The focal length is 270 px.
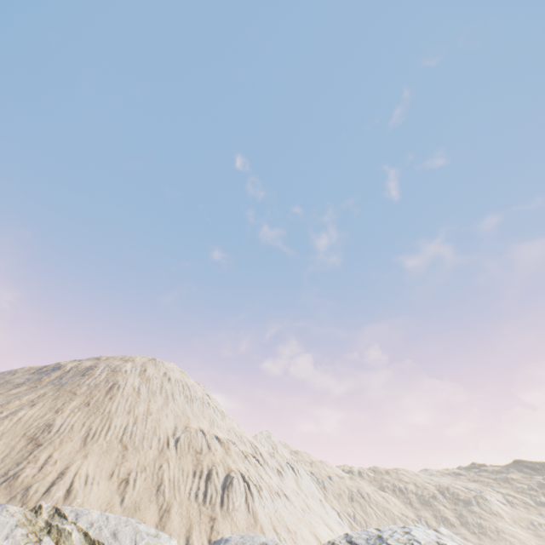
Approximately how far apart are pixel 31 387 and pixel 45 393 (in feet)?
26.9

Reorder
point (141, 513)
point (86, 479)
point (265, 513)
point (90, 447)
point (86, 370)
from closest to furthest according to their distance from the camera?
point (141, 513), point (86, 479), point (265, 513), point (90, 447), point (86, 370)

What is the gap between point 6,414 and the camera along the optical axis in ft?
164

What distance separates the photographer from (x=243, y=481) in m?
46.5

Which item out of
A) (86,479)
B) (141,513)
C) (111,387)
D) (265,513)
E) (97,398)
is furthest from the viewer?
(111,387)

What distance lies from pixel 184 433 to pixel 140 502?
20465 millimetres

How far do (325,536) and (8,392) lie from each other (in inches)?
2832

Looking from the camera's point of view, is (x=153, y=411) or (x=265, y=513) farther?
(x=153, y=411)

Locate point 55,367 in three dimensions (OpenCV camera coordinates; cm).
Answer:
(-6064, 2657, 7625)

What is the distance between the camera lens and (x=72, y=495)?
35.4 meters

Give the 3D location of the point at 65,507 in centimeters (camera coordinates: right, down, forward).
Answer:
(-1657, 1889, 2186)

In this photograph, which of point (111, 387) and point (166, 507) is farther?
point (111, 387)

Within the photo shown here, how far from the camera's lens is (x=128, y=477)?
41.8 metres

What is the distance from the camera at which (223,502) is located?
41.2 meters

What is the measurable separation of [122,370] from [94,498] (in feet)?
136

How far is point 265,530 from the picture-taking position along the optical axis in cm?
3897

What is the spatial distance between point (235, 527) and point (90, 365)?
61.7 m

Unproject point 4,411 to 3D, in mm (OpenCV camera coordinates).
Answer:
(-49478, 25723, 50344)

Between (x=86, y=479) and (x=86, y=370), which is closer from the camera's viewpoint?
(x=86, y=479)

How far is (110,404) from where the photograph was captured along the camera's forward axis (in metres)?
58.2

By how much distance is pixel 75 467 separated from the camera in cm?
4056

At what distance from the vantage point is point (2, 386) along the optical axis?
65.9m

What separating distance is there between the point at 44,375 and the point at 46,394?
1605cm
